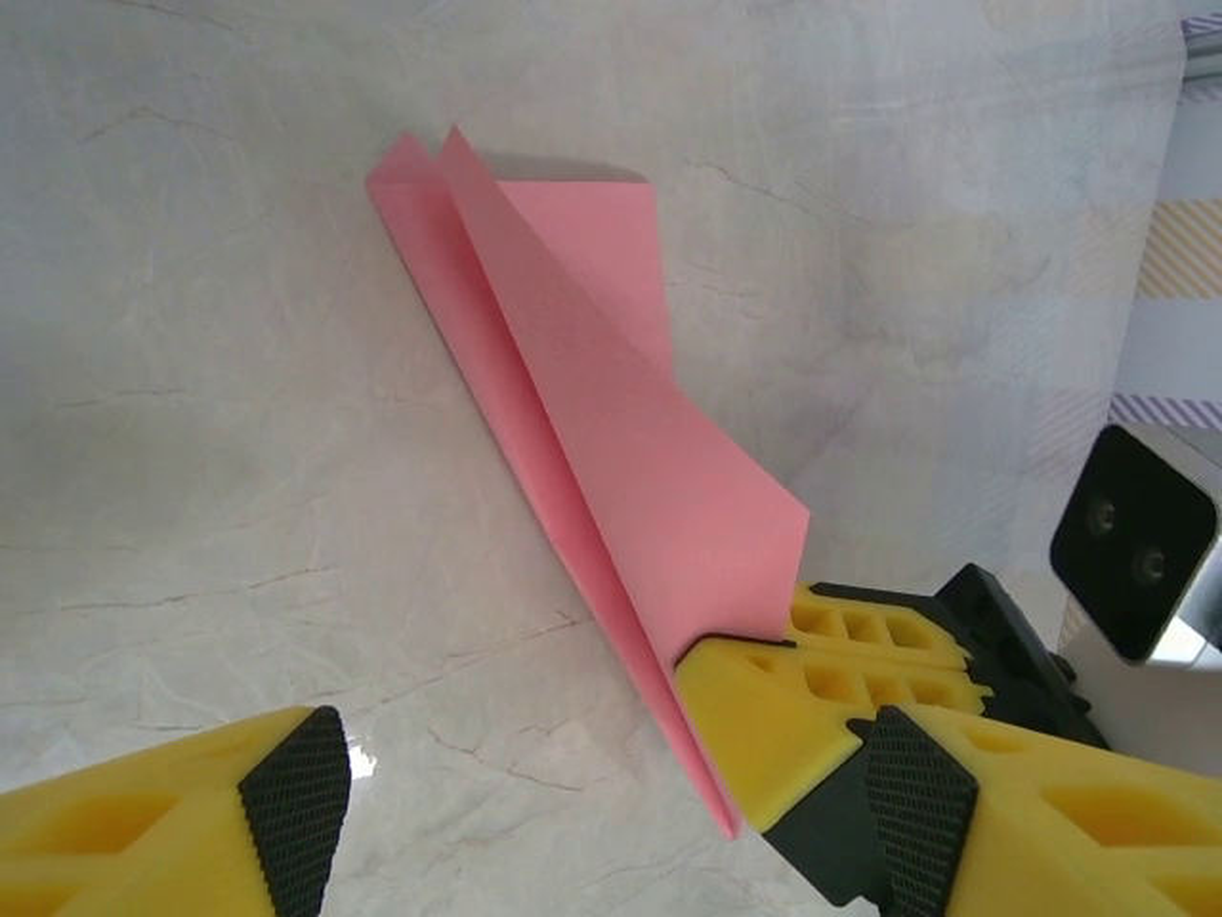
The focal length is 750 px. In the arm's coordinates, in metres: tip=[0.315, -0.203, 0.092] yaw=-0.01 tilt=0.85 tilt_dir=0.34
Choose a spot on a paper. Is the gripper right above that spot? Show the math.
Paper: pixel (673, 530)
Spot straight below the gripper: (318, 597)
Offset right in the image ~ 0.054 m
Offset up in the image ~ 0.010 m
Image right, in the arm's axes = (cos(yaw), sin(yaw)) = (cos(-0.01), sin(-0.01)) = (1.000, -0.010)
Image up, in the arm's axes = (-sin(yaw), cos(yaw)) = (0.010, 1.000)
Move = offset right * image right + offset up * image up = 0.054 * (1.000, -0.010) + 0.010 * (0.010, 1.000) = (0.054, 0.009) m
Target = tip + move = (0.315, -0.203) + (0.054, 0.009) = (0.369, -0.194) m
Length of the move = sqrt(0.054**2 + 0.009**2) = 0.055 m
Lined up (within 0.02 m)? 0.055 >= 0.02, so no
